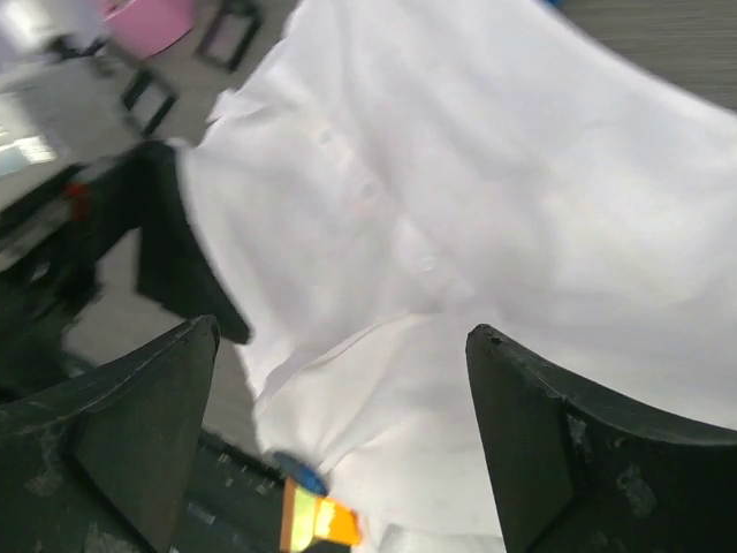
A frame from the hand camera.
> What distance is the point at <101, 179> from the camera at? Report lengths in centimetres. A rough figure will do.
22 centimetres
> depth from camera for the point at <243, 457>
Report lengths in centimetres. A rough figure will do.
45 centimetres
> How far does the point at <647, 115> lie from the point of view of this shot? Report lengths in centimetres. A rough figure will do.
34 centimetres
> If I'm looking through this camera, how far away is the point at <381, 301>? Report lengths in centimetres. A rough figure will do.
41 centimetres
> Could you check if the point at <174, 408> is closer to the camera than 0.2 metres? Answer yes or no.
yes
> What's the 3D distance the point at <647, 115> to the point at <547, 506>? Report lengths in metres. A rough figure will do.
0.33 metres
